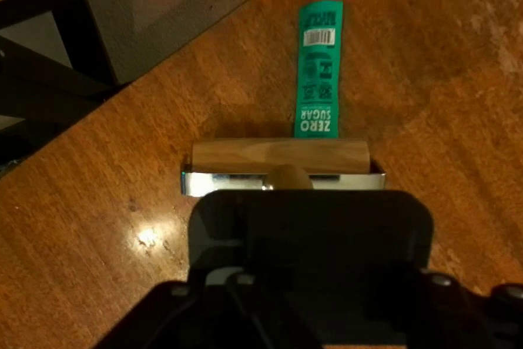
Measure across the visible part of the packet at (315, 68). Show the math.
Physical span ~ 3.1 cm
Endpoints: (297, 68), (339, 69)
Span in pixels = sqrt((339 - 297)**2 + (69 - 68)**2) = 42 px
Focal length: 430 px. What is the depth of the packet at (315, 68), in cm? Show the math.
Depth = focal length * physical span / span in pixels = 430 * 3.1 / 42 = 31.7 cm
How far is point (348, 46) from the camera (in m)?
0.325
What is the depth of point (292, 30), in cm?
32.5
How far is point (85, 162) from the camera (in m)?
0.344
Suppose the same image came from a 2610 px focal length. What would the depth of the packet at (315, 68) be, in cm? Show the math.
Depth = focal length * physical span / span in pixels = 2610 * 3.1 / 42 = 192.6 cm
